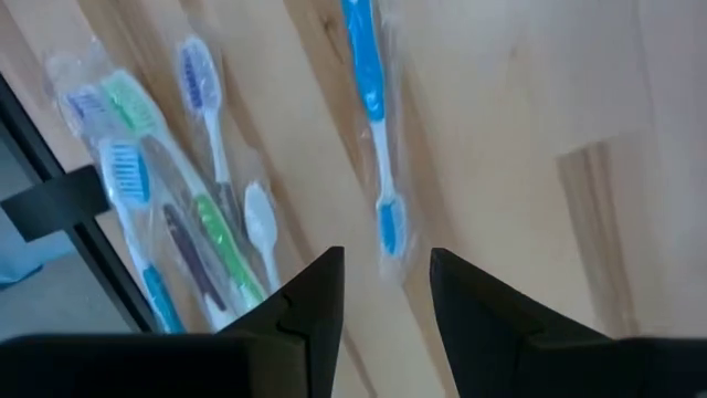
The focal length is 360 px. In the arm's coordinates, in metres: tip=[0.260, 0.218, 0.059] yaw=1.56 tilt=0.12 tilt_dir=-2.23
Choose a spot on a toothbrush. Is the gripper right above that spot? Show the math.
Toothbrush: pixel (391, 213)
Going straight down, the gripper lands at: (387, 198)
Offset right in the picture ≈ 0.002 m
Offset up in the picture ≈ -0.008 m
Picture right, in the arm's axes = (cos(yaw), sin(yaw)) = (cos(1.56), sin(1.56)) = (0.011, 1.000)
Picture up, in the arm's axes = (-sin(yaw), cos(yaw)) = (-1.000, 0.011)
Move = offset right × picture right + offset up × picture up = 0.002 × (0.011, 1.000) + (-0.008) × (-1.000, 0.011) = (0.008, 0.002) m
New position = tip + move = (0.260, 0.218) + (0.008, 0.002) = (0.268, 0.220) m
Length of the move = √(0.008² + 0.002²) = 0.008 m
Lined up (within 0.02 m)? 0.008 < 0.02, so yes
